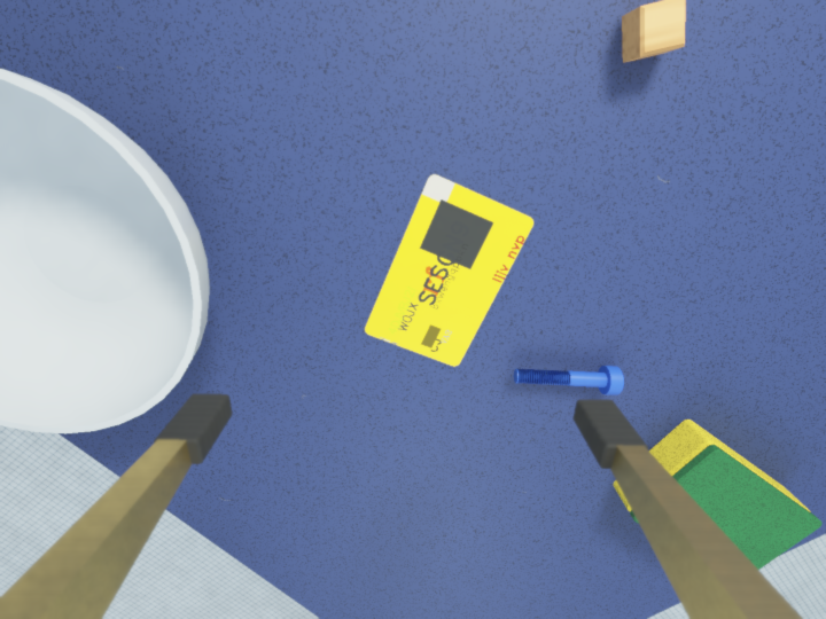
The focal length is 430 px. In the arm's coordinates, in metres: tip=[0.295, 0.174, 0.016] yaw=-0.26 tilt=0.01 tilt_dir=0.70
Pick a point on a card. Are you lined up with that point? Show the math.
Card: at (446, 271)
Spot straight below the gripper: (404, 281)
Offset right in the image ≈ 0.020 m
Offset up in the image ≈ 0.005 m
Image right, in the arm's axes = (cos(yaw), sin(yaw)) = (cos(-0.26), sin(-0.26)) = (0.966, -0.257)
Image up, in the arm's axes = (-sin(yaw), cos(yaw)) = (0.257, 0.966)
Move = offset right × image right + offset up × image up = 0.020 × (0.966, -0.257) + 0.005 × (0.257, 0.966) = (0.021, 0.000) m
New position = tip + move = (0.295, 0.174) + (0.021, 0.000) = (0.316, 0.174) m
Distance to move = √(0.021² + 0.000²) = 0.021 m
Lined up (within 0.02 m)? 0.021 ≥ 0.02, so no
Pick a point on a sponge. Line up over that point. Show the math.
Sponge: at (733, 493)
Spot straight below the gripper: (404, 281)
Offset right in the image ≈ 0.179 m
Offset up in the image ≈ -0.109 m
Image right, in the arm's axes = (cos(yaw), sin(yaw)) = (cos(-0.26), sin(-0.26)) = (0.966, -0.257)
Image up, in the arm's axes = (-sin(yaw), cos(yaw)) = (0.257, 0.966)
Move = offset right × image right + offset up × image up = 0.179 × (0.966, -0.257) + (-0.109) × (0.257, 0.966) = (0.145, -0.151) m
New position = tip + move = (0.295, 0.174) + (0.145, -0.151) = (0.440, 0.023) m
Distance to move = √(0.145² + (-0.151)²) = 0.209 m
Lined up already (within 0.02 m)? 0.209 ≥ 0.02, so no
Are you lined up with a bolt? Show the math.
Bolt: at (600, 378)
Spot straight below the gripper: (404, 281)
Offset right in the image ≈ 0.103 m
Offset up in the image ≈ -0.049 m
Image right, in the arm's axes = (cos(yaw), sin(yaw)) = (cos(-0.26), sin(-0.26)) = (0.966, -0.257)
Image up, in the arm's axes = (-sin(yaw), cos(yaw)) = (0.257, 0.966)
Move = offset right × image right + offset up × image up = 0.103 × (0.966, -0.257) + (-0.049) × (0.257, 0.966) = (0.087, -0.074) m
New position = tip + move = (0.295, 0.174) + (0.087, -0.074) = (0.382, 0.100) m
Distance to move = √(0.087² + (-0.074)²) = 0.114 m
Lined up (within 0.02 m)? 0.114 ≥ 0.02, so no
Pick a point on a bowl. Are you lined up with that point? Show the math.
Bowl: at (88, 268)
Spot straight below the gripper: (404, 281)
Offset right in the image ≈ -0.150 m
Offset up in the image ≈ 0.005 m
Image right, in the arm's axes = (cos(yaw), sin(yaw)) = (cos(-0.26), sin(-0.26)) = (0.966, -0.257)
Image up, in the arm's axes = (-sin(yaw), cos(yaw)) = (0.257, 0.966)
Move = offset right × image right + offset up × image up = -0.150 × (0.966, -0.257) + 0.005 × (0.257, 0.966) = (-0.144, 0.043) m
New position = tip + move = (0.295, 0.174) + (-0.144, 0.043) = (0.151, 0.217) m
Distance to move = √((-0.144)² + 0.043²) = 0.150 m
Lined up (within 0.02 m)? 0.150 ≥ 0.02, so no
